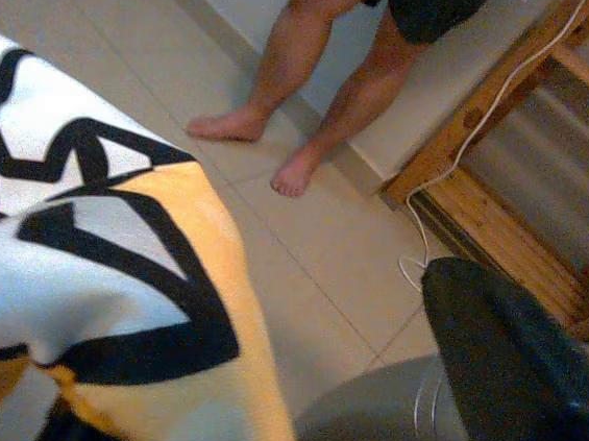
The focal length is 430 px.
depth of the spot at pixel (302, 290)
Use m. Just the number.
0.942

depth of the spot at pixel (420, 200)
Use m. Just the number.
1.239

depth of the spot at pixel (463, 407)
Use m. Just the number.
0.076

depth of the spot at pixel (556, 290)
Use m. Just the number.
1.223

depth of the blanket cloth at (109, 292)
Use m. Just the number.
0.061

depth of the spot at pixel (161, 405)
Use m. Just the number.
0.062

